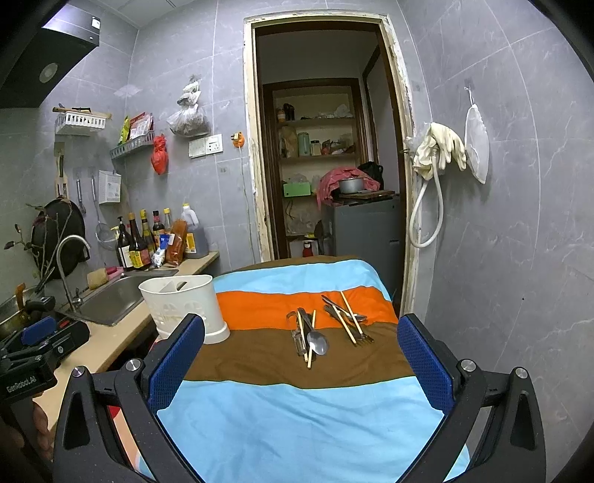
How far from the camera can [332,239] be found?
1.478 meters

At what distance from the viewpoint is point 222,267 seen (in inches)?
42.48

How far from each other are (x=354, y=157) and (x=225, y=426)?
2.360 meters

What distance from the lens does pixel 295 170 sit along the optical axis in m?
2.222

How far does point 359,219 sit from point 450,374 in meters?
1.354

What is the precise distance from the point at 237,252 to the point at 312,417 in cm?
90.0

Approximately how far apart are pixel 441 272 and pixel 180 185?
4.340 ft

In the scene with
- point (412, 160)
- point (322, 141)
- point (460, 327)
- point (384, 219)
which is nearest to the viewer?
point (460, 327)

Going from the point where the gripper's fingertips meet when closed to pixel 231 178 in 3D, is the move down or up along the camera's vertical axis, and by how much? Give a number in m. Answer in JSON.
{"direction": "up", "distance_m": 0.357}

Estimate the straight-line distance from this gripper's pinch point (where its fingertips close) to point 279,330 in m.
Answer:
0.345

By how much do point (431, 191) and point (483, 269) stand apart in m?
0.443

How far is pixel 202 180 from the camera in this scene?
0.960 m

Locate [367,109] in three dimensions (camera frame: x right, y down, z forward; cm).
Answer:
(65.8, -134.3, 181.2)

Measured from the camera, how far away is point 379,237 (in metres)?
1.391

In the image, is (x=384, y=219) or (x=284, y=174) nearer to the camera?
(x=384, y=219)

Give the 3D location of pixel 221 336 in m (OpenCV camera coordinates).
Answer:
(-0.156, 0.174, 0.421)

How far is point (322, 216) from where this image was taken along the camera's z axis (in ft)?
5.729

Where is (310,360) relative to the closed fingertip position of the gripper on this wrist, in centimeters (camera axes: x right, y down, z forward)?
(1.9, 14.3, 21.2)

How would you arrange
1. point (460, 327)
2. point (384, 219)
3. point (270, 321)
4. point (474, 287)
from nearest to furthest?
point (270, 321) < point (474, 287) < point (460, 327) < point (384, 219)

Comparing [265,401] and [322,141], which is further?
[322,141]

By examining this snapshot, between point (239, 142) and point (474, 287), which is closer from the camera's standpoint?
point (474, 287)

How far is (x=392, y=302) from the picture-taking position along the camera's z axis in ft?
4.597

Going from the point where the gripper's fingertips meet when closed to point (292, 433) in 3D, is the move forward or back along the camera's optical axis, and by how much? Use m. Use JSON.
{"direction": "forward", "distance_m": 0.083}

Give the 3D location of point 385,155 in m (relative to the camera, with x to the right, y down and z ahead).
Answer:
(0.717, -0.785, 1.670)

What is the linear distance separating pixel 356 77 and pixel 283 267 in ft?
7.114

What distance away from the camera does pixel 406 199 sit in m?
1.005

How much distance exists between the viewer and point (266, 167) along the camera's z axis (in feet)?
3.377
